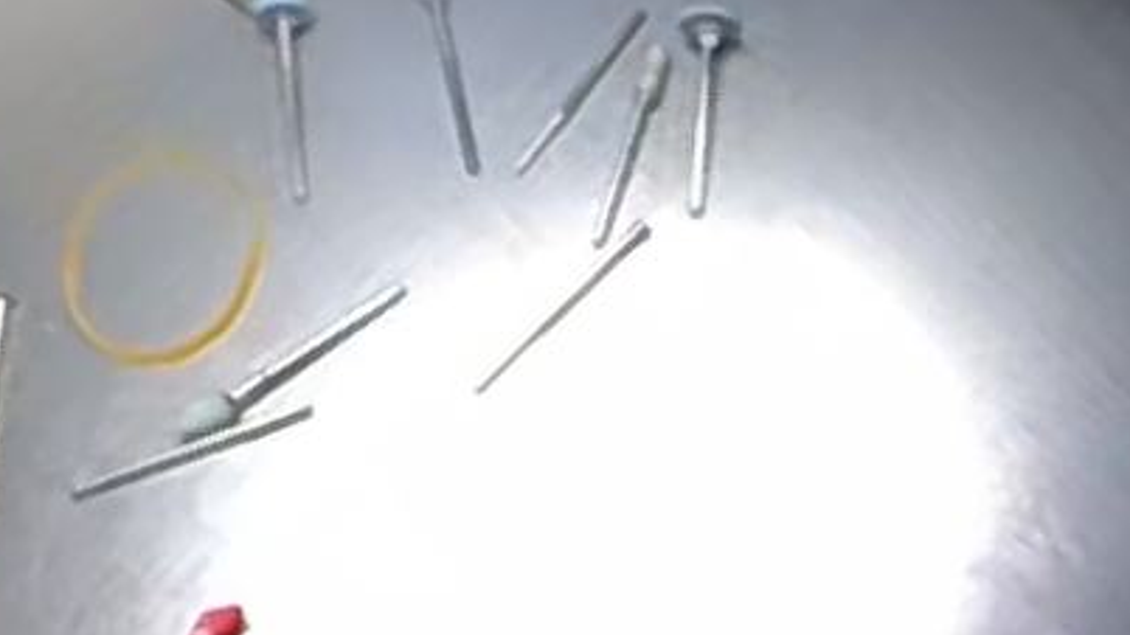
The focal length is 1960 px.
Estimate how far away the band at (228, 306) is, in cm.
36.7
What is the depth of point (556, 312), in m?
0.353
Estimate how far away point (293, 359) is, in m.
0.351
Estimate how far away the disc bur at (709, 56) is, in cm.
37.0
